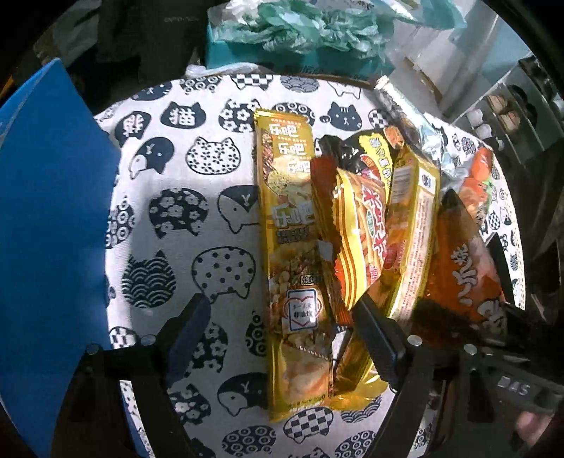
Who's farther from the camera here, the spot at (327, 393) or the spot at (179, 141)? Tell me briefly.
Probably the spot at (179, 141).
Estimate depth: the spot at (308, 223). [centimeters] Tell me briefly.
Around 13 cm.
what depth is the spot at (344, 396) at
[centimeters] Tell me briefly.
Close to 12 cm.
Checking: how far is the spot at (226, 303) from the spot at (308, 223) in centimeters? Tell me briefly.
7 cm or so.
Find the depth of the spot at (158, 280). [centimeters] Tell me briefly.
Somewhere near 12 cm.
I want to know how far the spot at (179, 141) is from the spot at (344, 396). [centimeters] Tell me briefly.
That's roughly 23 cm.
